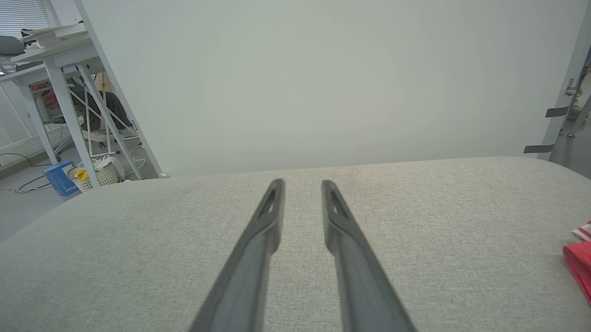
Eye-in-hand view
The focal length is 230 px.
Does point 127,247 lie beyond 30 in of the camera? (Y/N)
Answer: N
Does point 87,315 lie beyond 7 in of the camera? (Y/N)
Answer: Y
Does point 499,212 lie beyond 20 in of the camera? (Y/N)
Answer: N
Does point 486,162 lie beyond 6 in of the camera? (Y/N)
Answer: Y
Does point 498,34 lie beyond 39 in of the camera? (Y/N)
Answer: N
